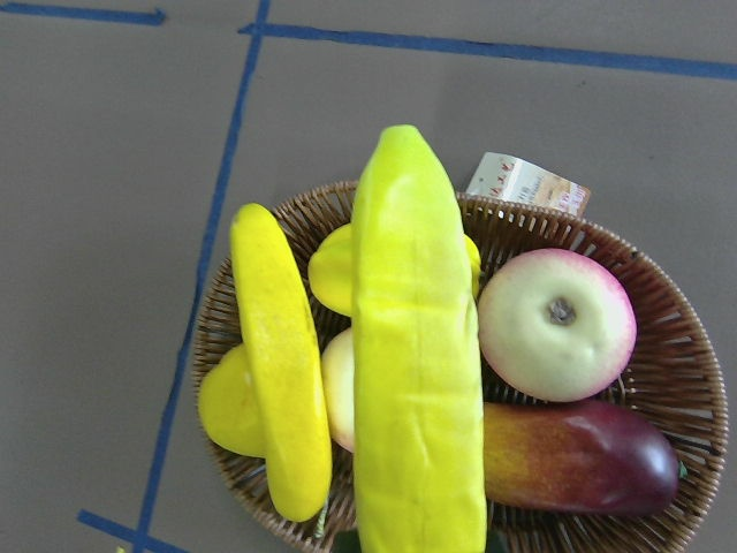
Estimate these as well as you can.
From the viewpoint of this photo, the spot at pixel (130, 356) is 16.5 in away.
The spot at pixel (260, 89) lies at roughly 16.2 in from the camera.
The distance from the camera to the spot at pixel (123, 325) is 16.7 in.
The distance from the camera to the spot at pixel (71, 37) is 18.2 in.
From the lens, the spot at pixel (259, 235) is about 12.0 in away.
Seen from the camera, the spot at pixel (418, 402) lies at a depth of 4.6 in.
